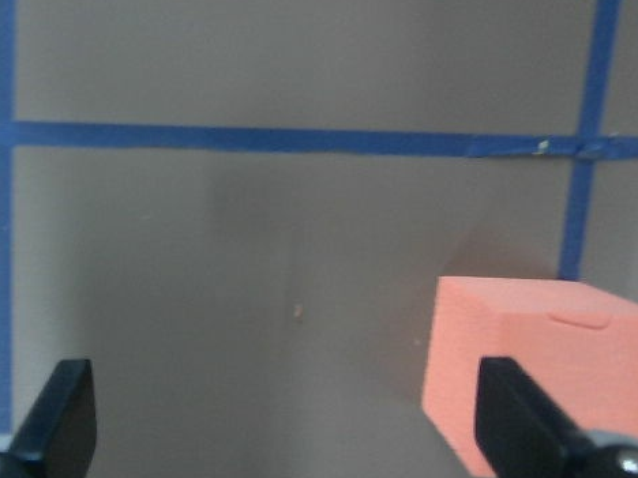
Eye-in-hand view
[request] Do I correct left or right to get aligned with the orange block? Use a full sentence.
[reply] Relative to the gripper, the orange block is on the right.
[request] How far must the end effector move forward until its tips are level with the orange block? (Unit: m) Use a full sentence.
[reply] In the gripper's forward direction, the gap from the tips to the orange block measures 0.057 metres.
